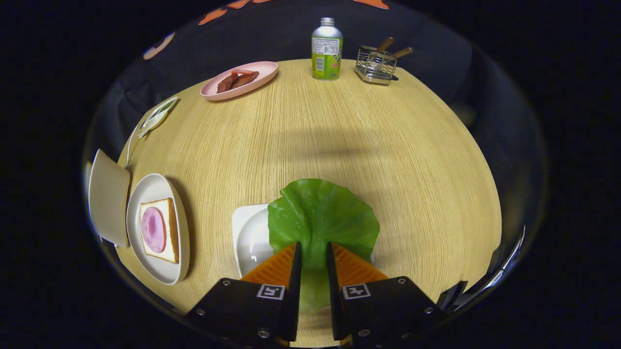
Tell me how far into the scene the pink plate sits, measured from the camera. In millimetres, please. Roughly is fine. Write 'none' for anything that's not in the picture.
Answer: About 305 mm.
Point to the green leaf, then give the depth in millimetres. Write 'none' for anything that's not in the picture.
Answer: (322,218), 145 mm
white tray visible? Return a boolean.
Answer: True
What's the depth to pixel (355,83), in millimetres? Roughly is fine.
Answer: About 275 mm.
